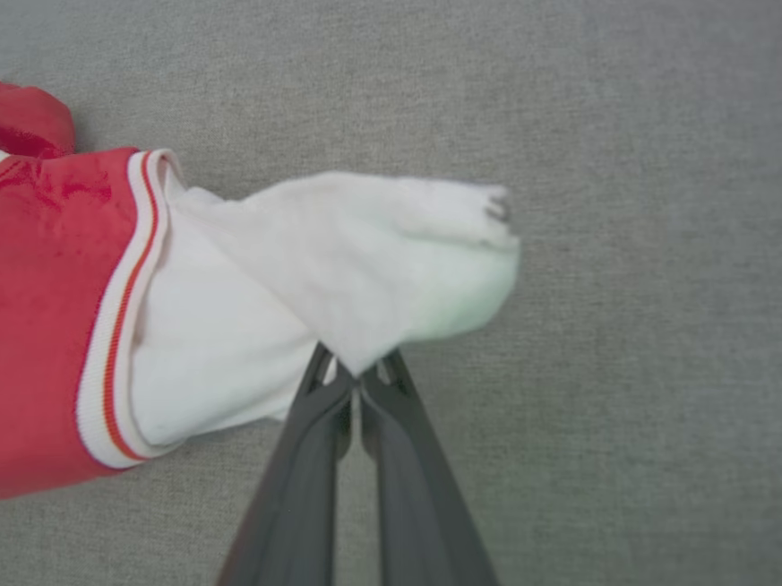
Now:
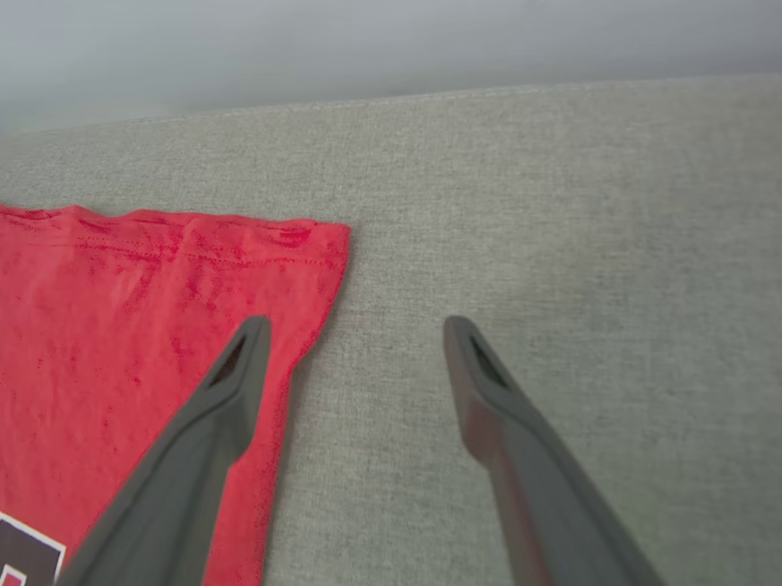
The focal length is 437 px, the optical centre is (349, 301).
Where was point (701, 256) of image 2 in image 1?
out of view
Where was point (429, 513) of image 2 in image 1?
[363, 31]
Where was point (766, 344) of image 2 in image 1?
out of view
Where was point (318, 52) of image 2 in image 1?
out of view
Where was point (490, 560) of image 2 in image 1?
[407, 41]
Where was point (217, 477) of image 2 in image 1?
on the gripper
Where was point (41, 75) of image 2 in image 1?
out of view
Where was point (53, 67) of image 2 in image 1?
out of view
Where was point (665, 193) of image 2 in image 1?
out of view
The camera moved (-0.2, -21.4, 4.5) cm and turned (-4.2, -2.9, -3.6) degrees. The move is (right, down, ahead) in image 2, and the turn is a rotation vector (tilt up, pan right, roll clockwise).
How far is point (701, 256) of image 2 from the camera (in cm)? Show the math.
Same point in image 1: out of view, so can't triangulate
Estimated depth ≈ 15.5 cm
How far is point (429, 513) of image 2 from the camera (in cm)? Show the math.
Same point in image 1: (363, 31)
Lens distortion: small
With the camera's turn undone = (363, 31) rotated by (4.2, 2.9, 3.6) degrees = (405, -14)
Parallax in y = -14 - 513 = -527 px
Pixels from centre = -14 - 301 = -315 px
Depth = (focal length × move down - pixels from centre × move ahead) / parallax = (437 × (-21.4) - (-315) × 4.5) / (-527) = (-9351.8 - (-1417.5)) / (-527) = -7934.3 / (-527) = 15.1 cm
